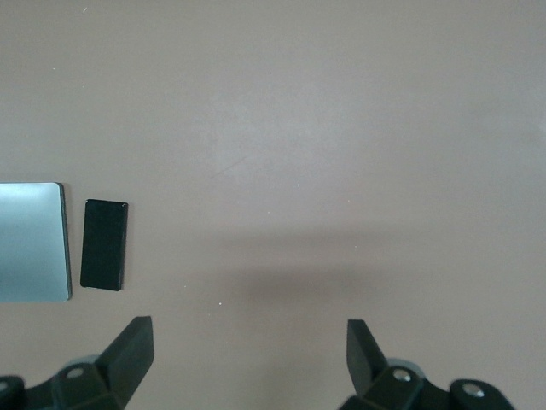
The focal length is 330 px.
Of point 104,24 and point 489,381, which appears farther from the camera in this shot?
point 489,381

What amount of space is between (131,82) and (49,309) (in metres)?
0.433

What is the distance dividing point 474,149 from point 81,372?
617 mm

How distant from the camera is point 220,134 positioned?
56.0 centimetres

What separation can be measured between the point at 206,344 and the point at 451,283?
450 millimetres

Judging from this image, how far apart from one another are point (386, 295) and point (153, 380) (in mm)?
453

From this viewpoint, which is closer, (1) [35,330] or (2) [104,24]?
(2) [104,24]

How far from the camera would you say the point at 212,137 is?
561 millimetres

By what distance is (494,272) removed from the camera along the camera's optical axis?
571 millimetres

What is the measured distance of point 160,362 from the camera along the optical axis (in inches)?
23.63

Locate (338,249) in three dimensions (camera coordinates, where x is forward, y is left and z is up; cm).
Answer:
(57.3, -10.9, -7.5)

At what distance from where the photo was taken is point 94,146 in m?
0.567

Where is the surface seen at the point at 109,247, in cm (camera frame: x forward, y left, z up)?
(57.1, 28.8, -7.1)

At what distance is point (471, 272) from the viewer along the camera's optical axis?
57.1 centimetres

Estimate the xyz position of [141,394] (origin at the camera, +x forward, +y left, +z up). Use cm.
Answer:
(60.7, 24.9, -34.8)

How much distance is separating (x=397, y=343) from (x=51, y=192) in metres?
0.663

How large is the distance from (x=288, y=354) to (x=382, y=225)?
0.283 m

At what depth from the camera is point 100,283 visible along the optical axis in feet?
1.893

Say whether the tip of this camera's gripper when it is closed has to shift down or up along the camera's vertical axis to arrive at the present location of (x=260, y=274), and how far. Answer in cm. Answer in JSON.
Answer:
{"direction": "down", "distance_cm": 6.0}

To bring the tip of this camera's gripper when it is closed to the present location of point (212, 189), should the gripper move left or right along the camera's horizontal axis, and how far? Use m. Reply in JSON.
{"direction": "left", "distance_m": 0.098}

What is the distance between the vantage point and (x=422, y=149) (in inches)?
21.81

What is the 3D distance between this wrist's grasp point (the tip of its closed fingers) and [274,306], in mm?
438

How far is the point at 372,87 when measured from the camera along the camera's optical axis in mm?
546

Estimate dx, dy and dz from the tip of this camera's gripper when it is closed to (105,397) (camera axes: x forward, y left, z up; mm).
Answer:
(-66, 40, 3)
